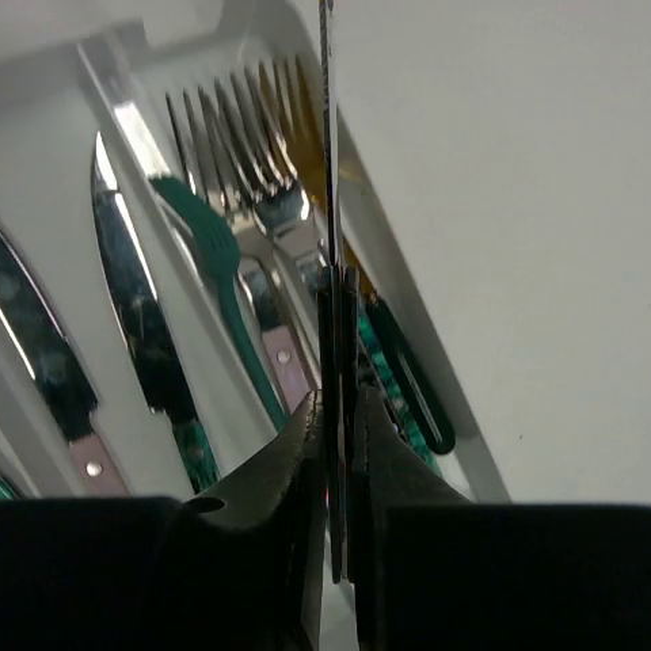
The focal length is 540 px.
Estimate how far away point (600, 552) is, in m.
0.032
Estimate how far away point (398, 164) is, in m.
0.255
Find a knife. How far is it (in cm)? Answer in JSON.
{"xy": [40, 339], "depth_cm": 20.1}
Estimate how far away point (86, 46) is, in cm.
19.3
